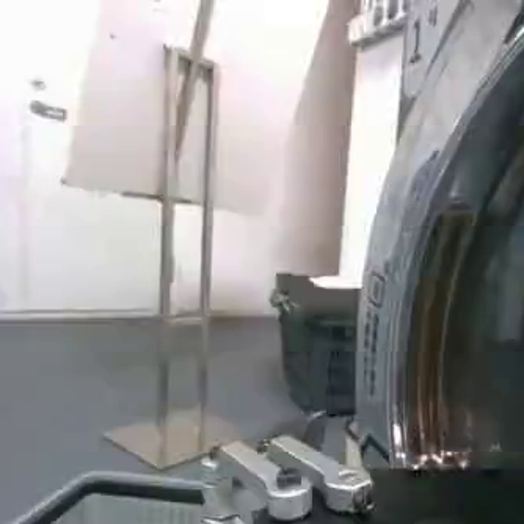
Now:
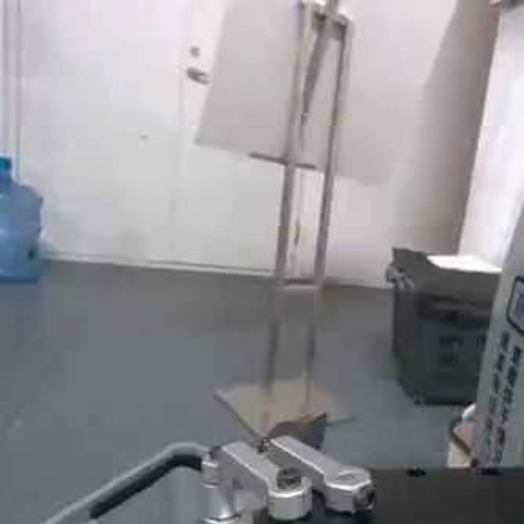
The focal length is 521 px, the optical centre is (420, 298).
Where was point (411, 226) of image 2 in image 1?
[292, 251]
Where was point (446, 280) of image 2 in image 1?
[329, 298]
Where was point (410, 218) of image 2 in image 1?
[290, 244]
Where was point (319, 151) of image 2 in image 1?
[195, 186]
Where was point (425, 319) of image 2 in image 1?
[314, 337]
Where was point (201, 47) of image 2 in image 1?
[46, 81]
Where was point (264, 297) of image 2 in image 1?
[143, 337]
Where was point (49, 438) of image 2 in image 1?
out of view
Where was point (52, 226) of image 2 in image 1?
out of view
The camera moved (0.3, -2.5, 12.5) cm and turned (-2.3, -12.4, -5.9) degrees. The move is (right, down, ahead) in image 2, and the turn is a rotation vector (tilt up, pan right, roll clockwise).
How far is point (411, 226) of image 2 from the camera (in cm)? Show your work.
Same point in image 1: (292, 251)
Lens distortion: small
Without the rotation = (292, 251) rotated by (2.3, 12.4, 5.9) degrees = (413, 224)
Shift in x = 413 - 411 = 2 px, too small to triangulate
Estimated depth ≈ 307.3 cm
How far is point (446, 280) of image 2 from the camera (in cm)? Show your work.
Same point in image 1: (329, 298)
Lens distortion: small
Without the rotation = (329, 298) rotated by (2.3, 12.4, 5.9) degrees = (444, 274)
Shift in y = 274 - 280 = -6 px, too small to triangulate
Estimated depth ≈ 146.3 cm
